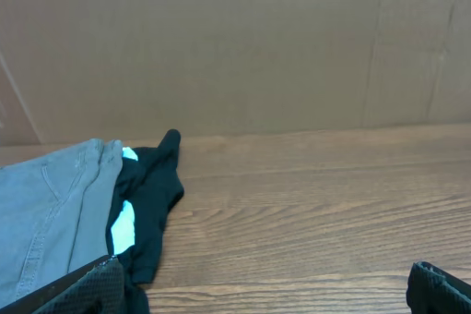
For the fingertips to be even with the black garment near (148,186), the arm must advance 280 mm.
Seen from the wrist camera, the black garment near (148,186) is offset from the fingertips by 161 mm to the left.
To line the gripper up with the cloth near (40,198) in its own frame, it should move 276 mm to the left and 119 mm down.
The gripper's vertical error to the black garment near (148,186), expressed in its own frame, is 128 mm down.
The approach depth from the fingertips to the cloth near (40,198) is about 234 mm.
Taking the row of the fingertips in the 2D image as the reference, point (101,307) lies below it.
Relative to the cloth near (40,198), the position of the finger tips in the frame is lower.
